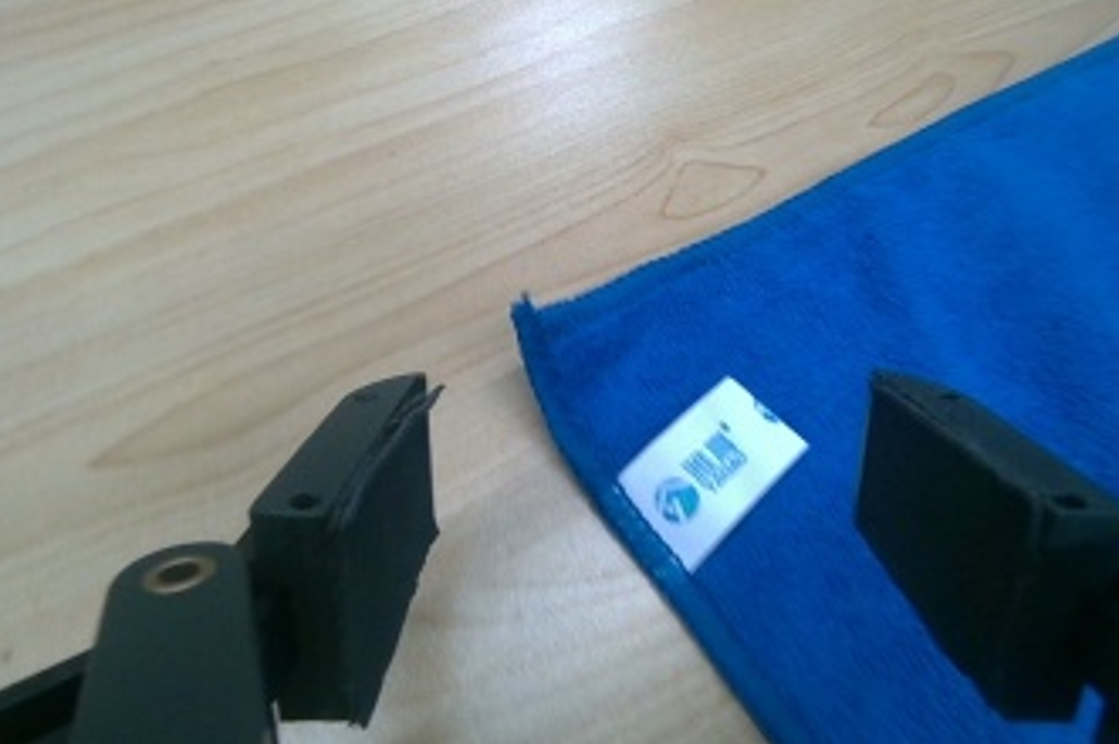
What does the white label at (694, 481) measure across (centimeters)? 2.2 cm.
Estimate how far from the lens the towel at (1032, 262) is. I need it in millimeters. 172 mm.
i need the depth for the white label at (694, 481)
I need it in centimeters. 13.9 cm.
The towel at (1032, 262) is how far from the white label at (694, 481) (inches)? 4.1 in.
